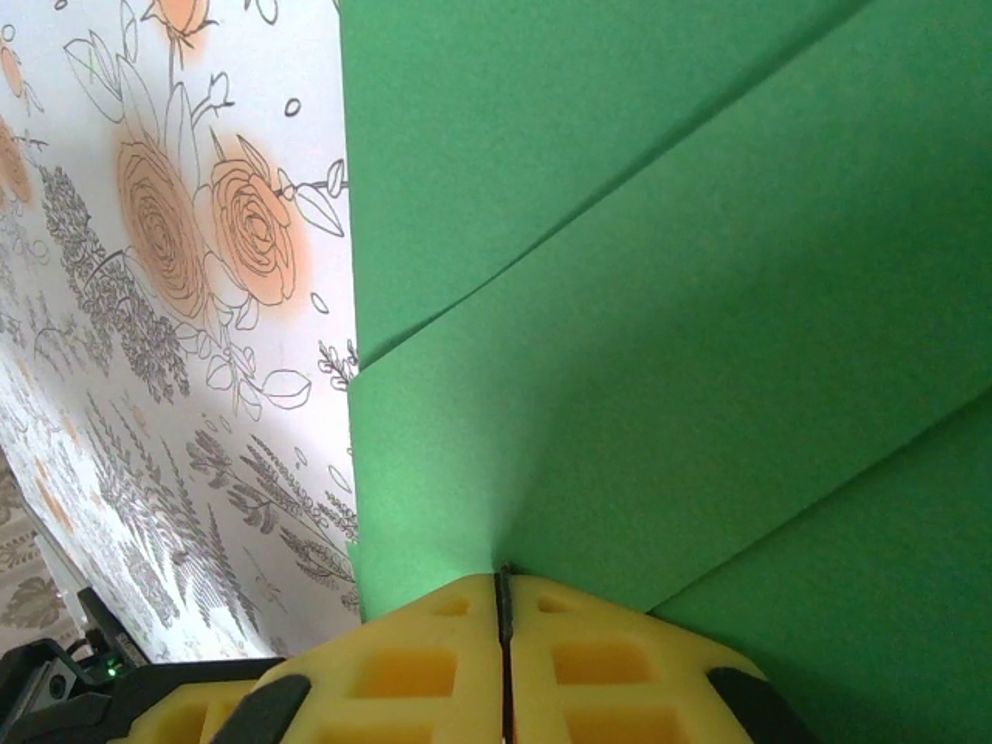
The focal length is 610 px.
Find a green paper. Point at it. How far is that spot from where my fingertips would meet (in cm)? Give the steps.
Where the fingertips would meet: pixel (508, 602), depth ≈ 9.3 cm
Green paper: pixel (763, 313), depth ≈ 5.5 cm
Ahead = object depth - fingertip depth = 5.5 - 9.3 = -3.8 cm
Right of the fingertips ≈ 2.3 cm
Down from the fingertips ≈ -4.1 cm
Straight-line distance = √(ahead² + right² + down²) = √((-3.8)² + 2.3² + (-4.1)²) = 6.0 cm
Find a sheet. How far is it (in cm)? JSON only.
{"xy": [177, 309], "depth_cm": 14.2}
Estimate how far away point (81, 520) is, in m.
0.376
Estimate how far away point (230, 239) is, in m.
0.112
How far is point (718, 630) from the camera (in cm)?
7.0
